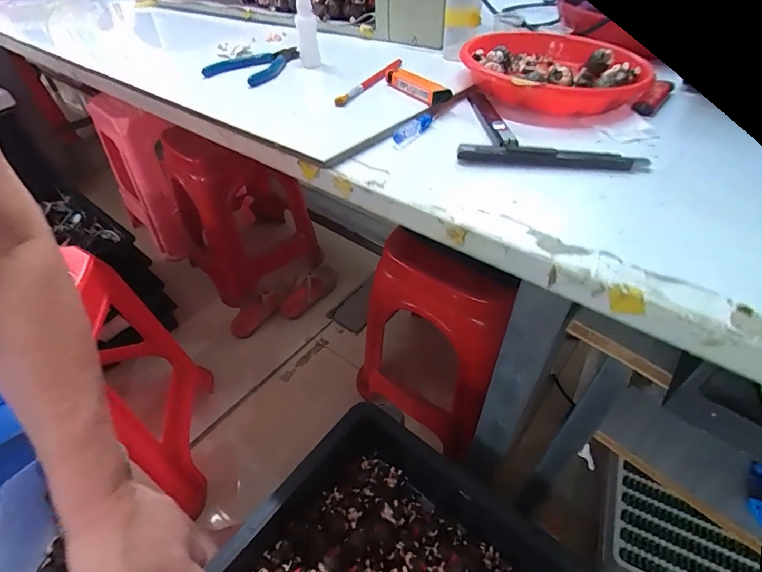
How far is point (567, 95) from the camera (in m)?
0.369
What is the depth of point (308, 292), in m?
1.236
